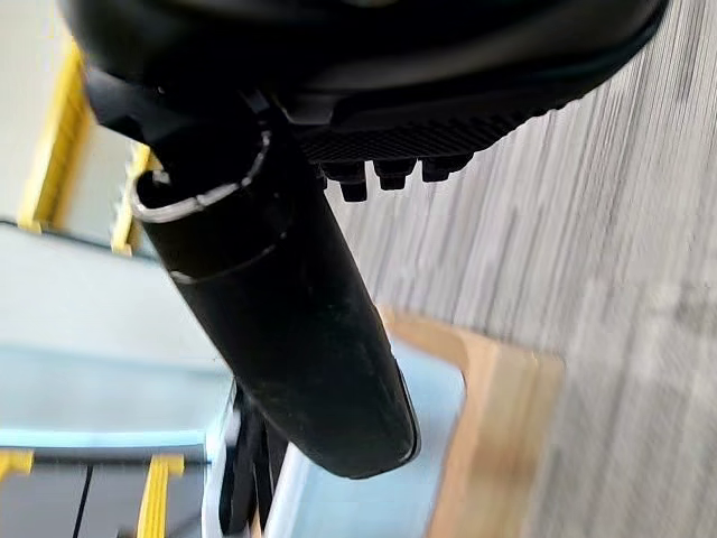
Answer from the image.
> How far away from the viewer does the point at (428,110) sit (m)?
0.060 meters
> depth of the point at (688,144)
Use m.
0.531 meters
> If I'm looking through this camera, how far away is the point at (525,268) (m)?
0.739 meters
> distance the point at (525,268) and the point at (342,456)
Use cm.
75.3 centimeters
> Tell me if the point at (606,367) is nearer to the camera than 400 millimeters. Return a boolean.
false
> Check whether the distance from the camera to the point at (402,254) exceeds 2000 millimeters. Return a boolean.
false
